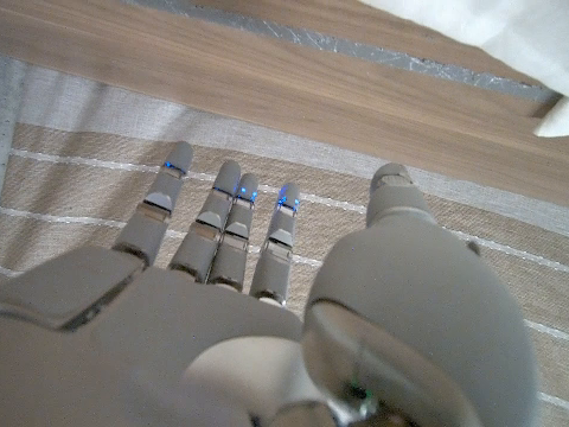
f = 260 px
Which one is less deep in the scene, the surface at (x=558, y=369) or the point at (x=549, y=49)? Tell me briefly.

The point at (x=549, y=49), I think.

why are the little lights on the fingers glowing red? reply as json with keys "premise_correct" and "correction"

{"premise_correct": false, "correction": "the little lights on the fingers are blue, not red"}

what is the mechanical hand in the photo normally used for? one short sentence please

it's used for gripping and handling objects.

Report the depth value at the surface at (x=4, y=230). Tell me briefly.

It's 18.0 inches away.

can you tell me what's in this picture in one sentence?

a grey robotic hand is held over a striped woven fabric, next to a wood-look surface with some white material in the top right corner.

